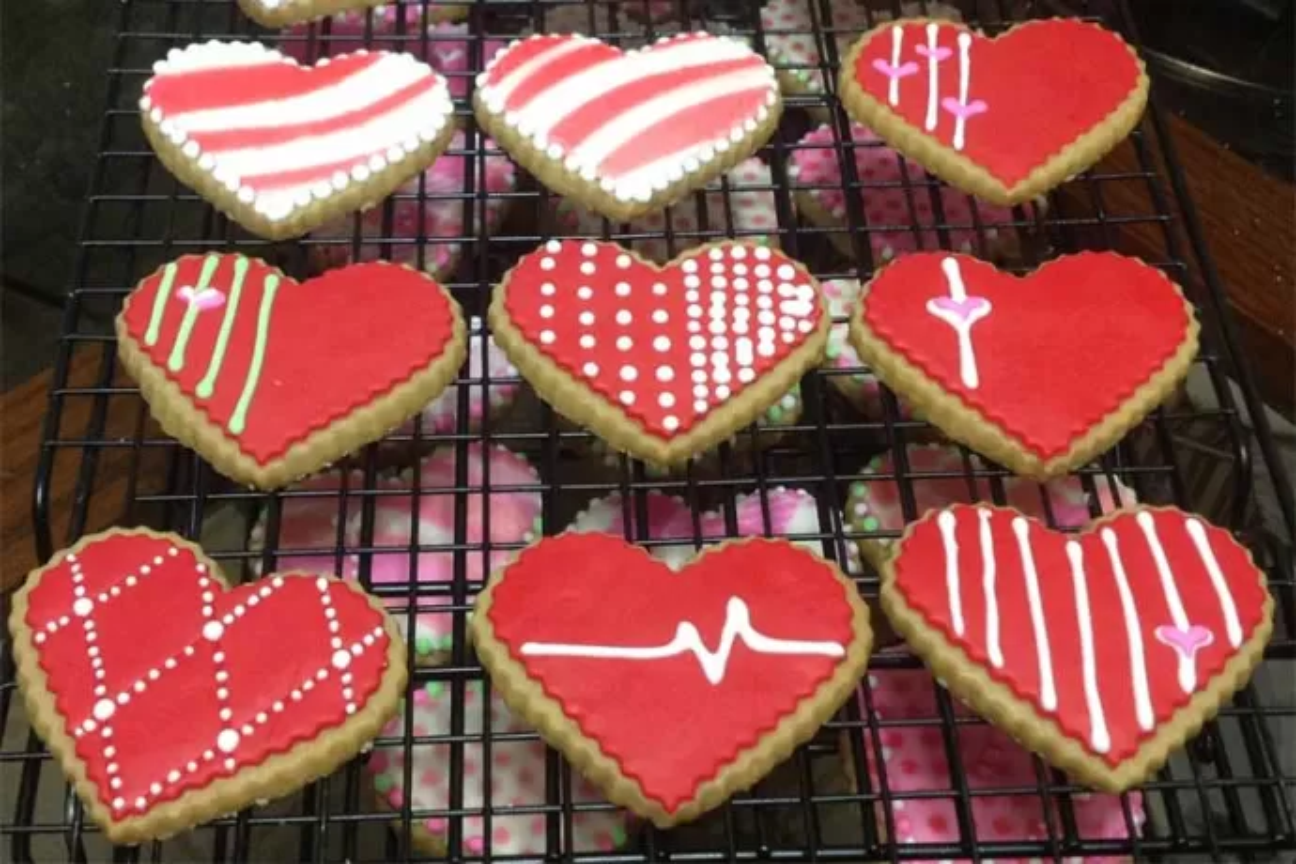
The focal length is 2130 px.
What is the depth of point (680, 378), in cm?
50.9
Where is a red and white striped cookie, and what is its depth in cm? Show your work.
Position in the image: (293, 128)
Edges: (143, 124), (451, 132)
Apparent size = sqrt((451 - 143)^2 + (132 - 124)^2) = 308 px
Real size ≈ 8.1 cm
Distance = focal length * real size / apparent size = 2130 * 8.1 / 308 = 56.0 cm
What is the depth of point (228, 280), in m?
0.53
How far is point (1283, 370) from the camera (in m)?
0.61
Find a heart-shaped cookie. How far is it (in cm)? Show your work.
Position in the image: (194, 680)
Edges: (17, 665), (401, 692)
Apparent size = sqrt((401 - 17)^2 + (692 - 665)^2) = 385 px
Real size ≈ 8.3 cm
Distance = focal length * real size / apparent size = 2130 * 8.3 / 385 = 45.9 cm
